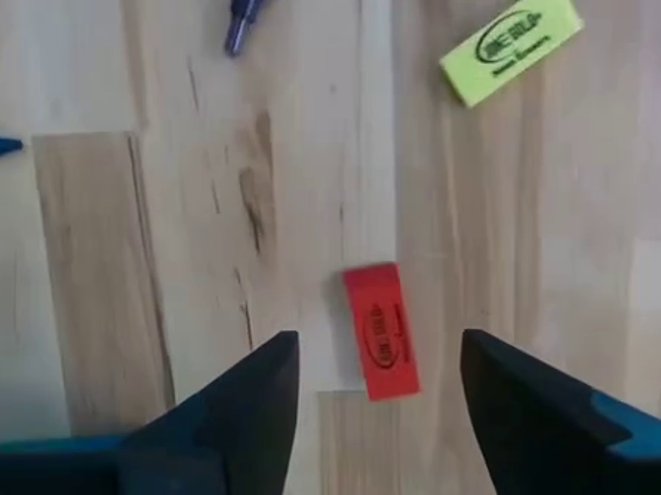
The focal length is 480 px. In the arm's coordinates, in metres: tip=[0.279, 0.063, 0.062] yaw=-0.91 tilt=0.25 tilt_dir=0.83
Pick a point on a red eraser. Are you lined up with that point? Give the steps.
Red eraser: pixel (372, 283)
Spot straight below the gripper: (377, 298)
Gap right in the image: about -0.002 m
Gap up in the image: about 0.005 m
Image right, in the arm's axes = (cos(yaw), sin(yaw)) = (cos(-0.91), sin(-0.91)) = (0.614, -0.790)
Image up, in the arm's axes = (-sin(yaw), cos(yaw)) = (0.790, 0.614)
Move = gap right * image right + gap up * image up = -0.002 * (0.614, -0.790) + 0.005 * (0.790, 0.614) = (0.003, 0.005) m
Goal = tip + move = (0.279, 0.063) + (0.003, 0.005) = (0.282, 0.068) m
Distance to move = sqrt(0.003^2 + 0.005^2) = 0.006 m
Lined up (within 0.02 m)? 0.006 < 0.02, so yes
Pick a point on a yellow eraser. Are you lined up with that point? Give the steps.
Yellow eraser: pixel (537, 24)
Spot straight below the gripper: (377, 298)
Gap right in the image: about 0.053 m
Gap up in the image: about 0.096 m
Image right, in the arm's axes = (cos(yaw), sin(yaw)) = (cos(-0.91), sin(-0.91)) = (0.614, -0.790)
Image up, in the arm's axes = (-sin(yaw), cos(yaw)) = (0.790, 0.614)
Move = gap right * image right + gap up * image up = 0.053 * (0.614, -0.790) + 0.096 * (0.790, 0.614) = (0.108, 0.017) m
Goal = tip + move = (0.279, 0.063) + (0.108, 0.017) = (0.387, 0.080) m
Distance to move = sqrt(0.108^2 + 0.017^2) = 0.109 m
Lined up (within 0.02 m)? 0.109 >= 0.02, so no
